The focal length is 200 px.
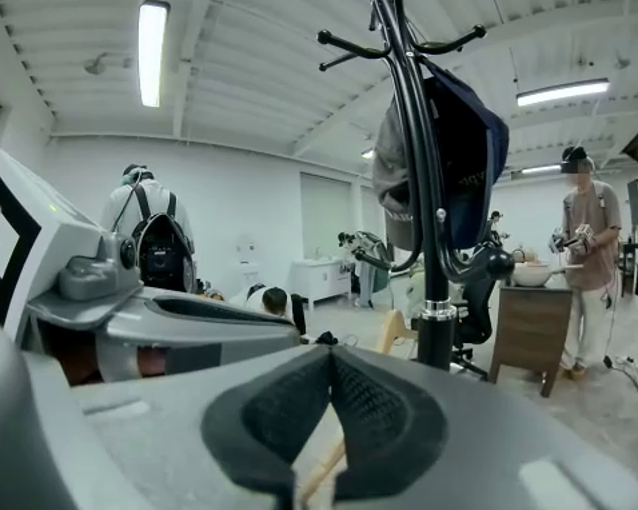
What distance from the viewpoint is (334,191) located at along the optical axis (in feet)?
13.69

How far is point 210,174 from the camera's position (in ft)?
9.11

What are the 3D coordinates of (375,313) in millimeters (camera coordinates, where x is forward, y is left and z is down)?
(3051, -886, 924)

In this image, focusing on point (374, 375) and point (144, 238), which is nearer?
point (374, 375)

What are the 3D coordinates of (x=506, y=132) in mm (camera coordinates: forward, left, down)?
(165, -230, -149)

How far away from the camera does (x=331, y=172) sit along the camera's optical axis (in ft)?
13.46

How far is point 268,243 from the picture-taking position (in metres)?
3.29

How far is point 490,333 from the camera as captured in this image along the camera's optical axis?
3.647 ft

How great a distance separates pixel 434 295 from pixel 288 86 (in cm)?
271.4

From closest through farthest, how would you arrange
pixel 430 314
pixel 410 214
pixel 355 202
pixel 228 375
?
1. pixel 228 375
2. pixel 430 314
3. pixel 410 214
4. pixel 355 202

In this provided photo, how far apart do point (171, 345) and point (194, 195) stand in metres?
3.27

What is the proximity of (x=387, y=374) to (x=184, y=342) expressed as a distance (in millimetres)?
87

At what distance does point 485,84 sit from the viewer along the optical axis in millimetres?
1544

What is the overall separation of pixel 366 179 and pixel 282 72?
325.7 centimetres

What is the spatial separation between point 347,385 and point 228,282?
3.16 metres

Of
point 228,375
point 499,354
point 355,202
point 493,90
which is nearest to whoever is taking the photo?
point 228,375

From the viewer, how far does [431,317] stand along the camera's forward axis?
0.774 feet

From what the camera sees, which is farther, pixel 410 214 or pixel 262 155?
pixel 262 155

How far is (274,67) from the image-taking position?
64.07 inches

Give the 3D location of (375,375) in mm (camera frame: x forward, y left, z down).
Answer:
(75, -23, 50)

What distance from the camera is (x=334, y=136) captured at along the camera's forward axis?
312.2 cm

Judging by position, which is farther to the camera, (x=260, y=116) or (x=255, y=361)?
(x=260, y=116)

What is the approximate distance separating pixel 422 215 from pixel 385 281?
420.7cm
